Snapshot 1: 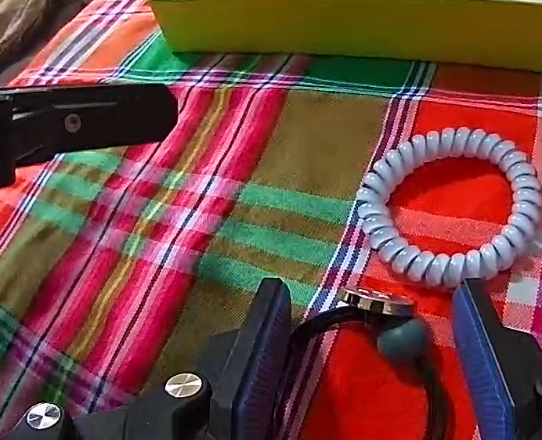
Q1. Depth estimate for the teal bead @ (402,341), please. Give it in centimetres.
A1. Approx. 11.0 centimeters.

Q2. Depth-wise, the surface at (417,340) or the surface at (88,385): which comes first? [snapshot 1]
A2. The surface at (417,340).

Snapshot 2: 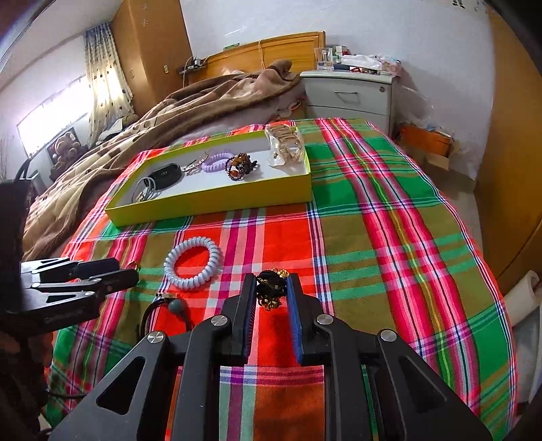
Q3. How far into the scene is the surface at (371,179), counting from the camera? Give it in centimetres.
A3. Approx. 22.3 centimeters.

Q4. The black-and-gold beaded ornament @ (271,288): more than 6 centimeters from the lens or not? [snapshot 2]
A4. Yes.

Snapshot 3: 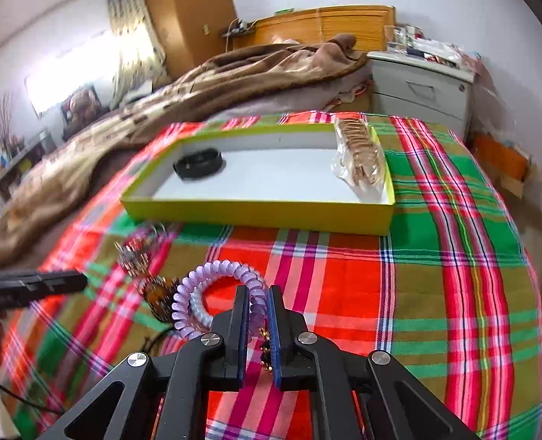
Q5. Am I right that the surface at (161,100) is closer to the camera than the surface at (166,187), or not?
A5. No.

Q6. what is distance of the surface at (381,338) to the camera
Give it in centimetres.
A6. Approx. 12.1 centimeters.

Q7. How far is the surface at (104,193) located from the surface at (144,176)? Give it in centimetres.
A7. Approx. 12.4 centimeters.

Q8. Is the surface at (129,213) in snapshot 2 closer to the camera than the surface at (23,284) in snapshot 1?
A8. No.

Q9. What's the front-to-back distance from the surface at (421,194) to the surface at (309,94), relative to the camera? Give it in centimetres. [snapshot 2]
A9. Approx. 61.3 centimeters.

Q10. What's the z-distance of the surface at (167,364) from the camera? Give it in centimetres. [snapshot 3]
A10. Approx. 6.2 centimeters.

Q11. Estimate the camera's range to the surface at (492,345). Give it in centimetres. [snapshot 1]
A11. Approx. 8.4 centimeters.

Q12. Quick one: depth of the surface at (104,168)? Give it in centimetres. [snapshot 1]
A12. Approx. 20.3 centimeters.

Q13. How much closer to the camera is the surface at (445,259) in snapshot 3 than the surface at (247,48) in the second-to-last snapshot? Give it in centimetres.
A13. 100.9 centimeters.

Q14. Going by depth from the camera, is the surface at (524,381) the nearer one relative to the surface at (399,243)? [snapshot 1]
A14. Yes.

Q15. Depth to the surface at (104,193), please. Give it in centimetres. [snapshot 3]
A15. Approx. 32.0 centimeters.

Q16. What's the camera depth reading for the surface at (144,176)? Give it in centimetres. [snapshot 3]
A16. Approx. 27.0 centimeters.

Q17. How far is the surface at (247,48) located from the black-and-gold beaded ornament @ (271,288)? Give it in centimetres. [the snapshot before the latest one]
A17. Approx. 168.9 centimeters.

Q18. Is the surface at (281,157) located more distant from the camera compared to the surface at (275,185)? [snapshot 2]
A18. Yes.

